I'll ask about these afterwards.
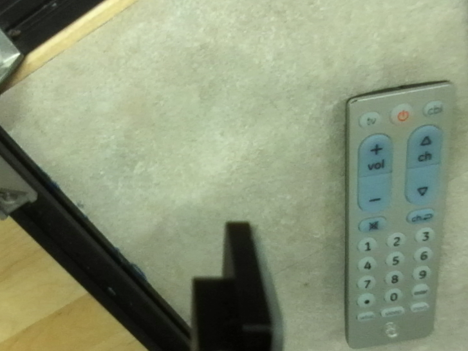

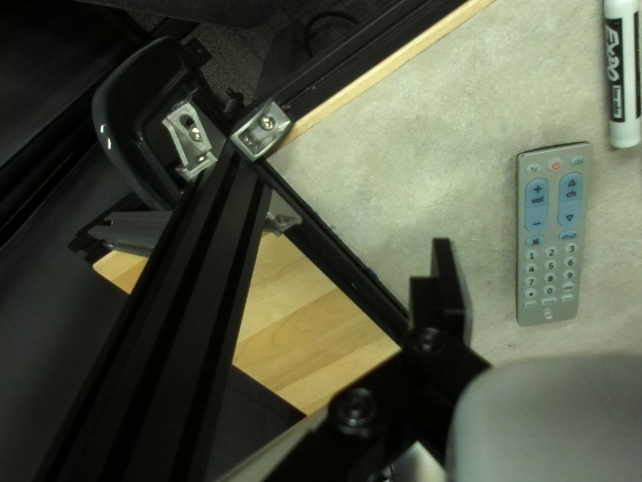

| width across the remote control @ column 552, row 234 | 2 inches |
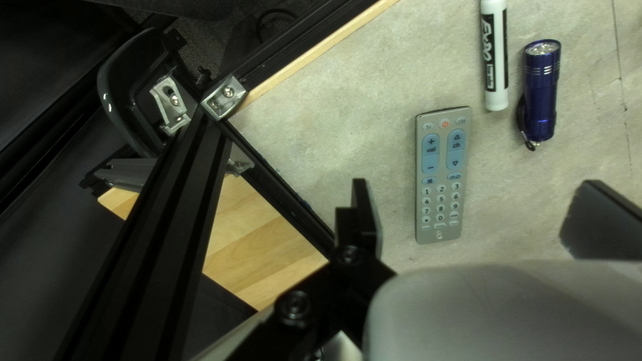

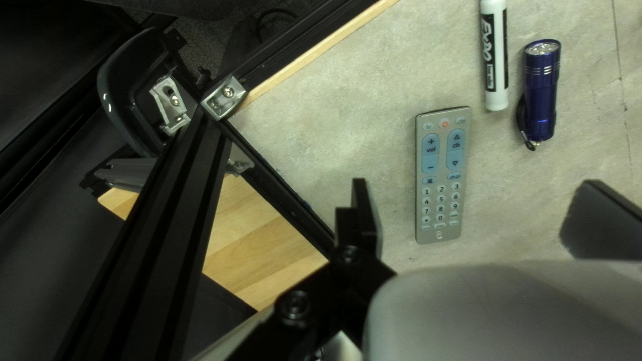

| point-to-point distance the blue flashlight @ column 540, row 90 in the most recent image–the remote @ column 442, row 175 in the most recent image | 4 inches |
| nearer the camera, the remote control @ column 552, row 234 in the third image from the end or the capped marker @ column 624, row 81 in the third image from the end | The capped marker |
